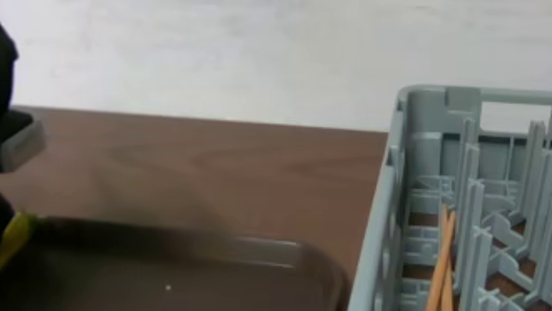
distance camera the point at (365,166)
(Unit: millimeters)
536 mm
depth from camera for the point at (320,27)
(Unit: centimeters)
58.4 cm
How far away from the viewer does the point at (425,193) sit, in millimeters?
447 mm
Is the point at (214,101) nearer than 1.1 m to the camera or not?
yep
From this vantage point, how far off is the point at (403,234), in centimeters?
38.9 cm
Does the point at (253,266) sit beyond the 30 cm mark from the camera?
yep
